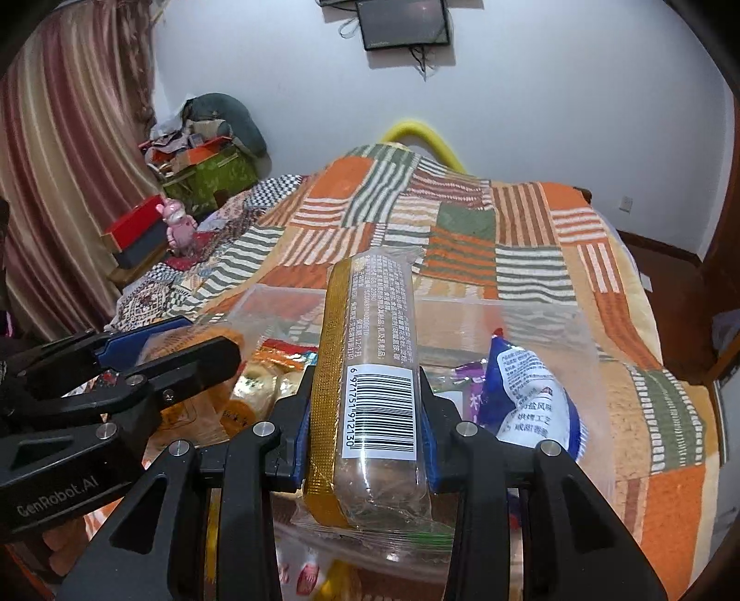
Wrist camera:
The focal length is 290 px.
Quick sanity check: point x=229, y=228 more than 80 inches out from the camera? Write 1 for yes and 0 for no.
0

the depth at point x=333, y=145?
Approx. 54.5 inches.

Which is nearest the camera out of point x=265, y=110 and point x=548, y=204?
Point x=548, y=204.

From this vantage point, how far off is point x=562, y=236?
Approx. 15.9 inches.

How far into the scene is point x=394, y=166, counting from the camera?
Approx. 25.6 inches.

Next, the distance between point x=575, y=180 and point x=229, y=228.
Approx. 64.9 inches.

How far is point x=575, y=180 from me, looking through this camera?
Approx. 42.3 inches.

